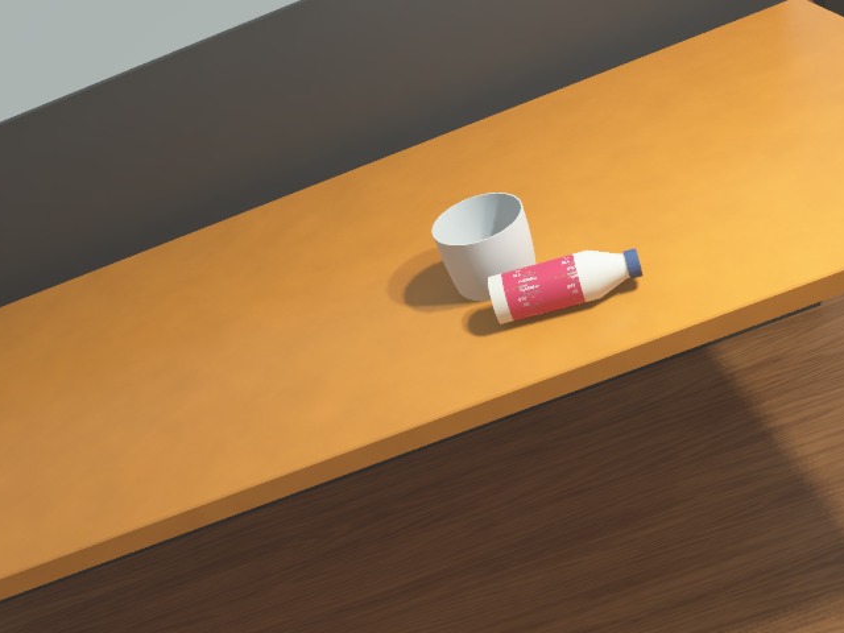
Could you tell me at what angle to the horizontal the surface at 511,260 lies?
87°.

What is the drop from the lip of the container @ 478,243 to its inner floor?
73 mm.

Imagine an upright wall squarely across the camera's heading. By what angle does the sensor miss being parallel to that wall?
33°.

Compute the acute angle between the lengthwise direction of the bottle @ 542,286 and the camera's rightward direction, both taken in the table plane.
1°.

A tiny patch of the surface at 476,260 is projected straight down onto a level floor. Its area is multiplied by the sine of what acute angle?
1°.

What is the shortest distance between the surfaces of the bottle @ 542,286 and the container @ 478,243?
11 mm.

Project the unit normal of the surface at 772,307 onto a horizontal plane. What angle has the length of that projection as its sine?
90°.

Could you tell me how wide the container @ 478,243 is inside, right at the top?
102 mm.

